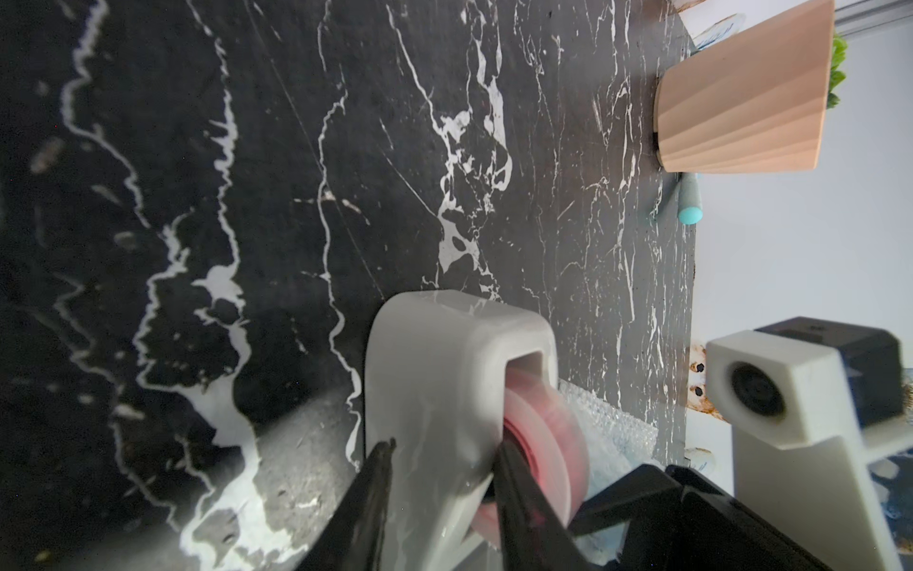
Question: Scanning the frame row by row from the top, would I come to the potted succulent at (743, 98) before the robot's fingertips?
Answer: Yes.

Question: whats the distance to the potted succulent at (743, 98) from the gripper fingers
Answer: The gap between the jaw tips and the potted succulent at (743, 98) is about 38.4 centimeters.

